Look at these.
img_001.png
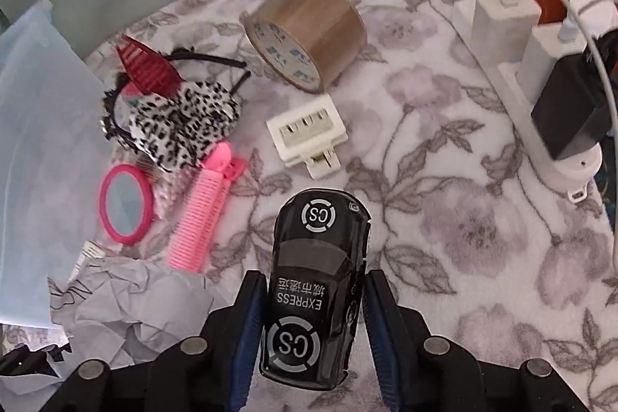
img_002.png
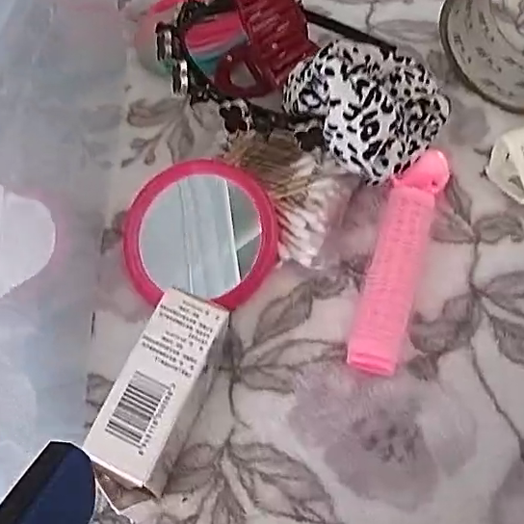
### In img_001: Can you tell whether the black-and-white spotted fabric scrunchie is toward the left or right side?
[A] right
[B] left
B

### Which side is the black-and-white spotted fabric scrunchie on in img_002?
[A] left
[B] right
B

